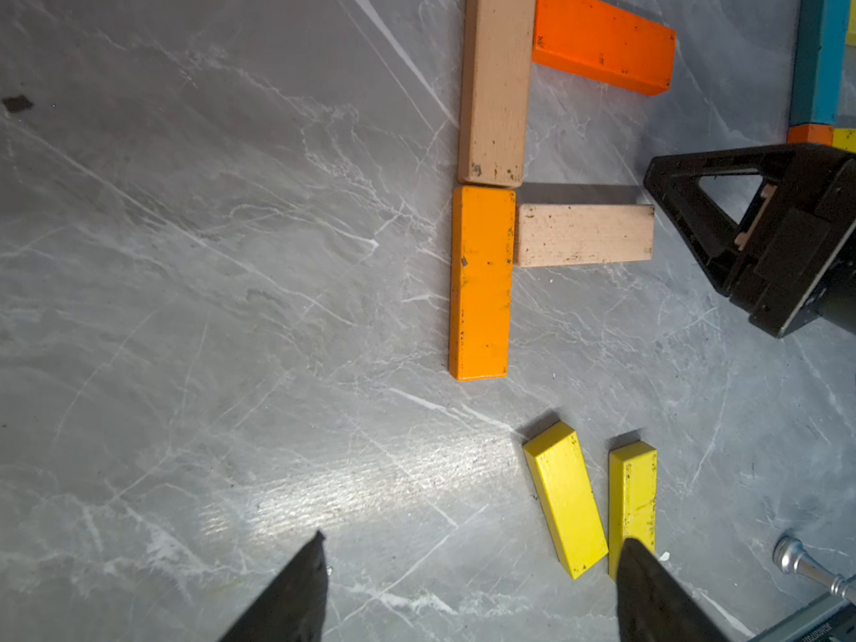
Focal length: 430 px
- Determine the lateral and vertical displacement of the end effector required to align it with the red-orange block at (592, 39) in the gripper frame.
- 5.8 cm to the right and 11.0 cm up
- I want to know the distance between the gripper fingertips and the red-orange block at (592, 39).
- approximately 22.2 cm
